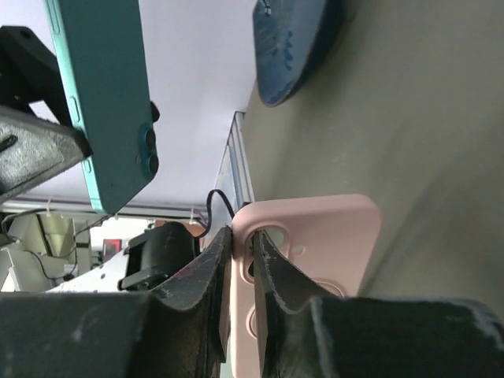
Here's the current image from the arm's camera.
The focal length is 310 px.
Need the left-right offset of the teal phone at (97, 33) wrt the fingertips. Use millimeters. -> left by 72 millimeters
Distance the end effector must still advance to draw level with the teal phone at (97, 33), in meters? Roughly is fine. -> 0.08 meters
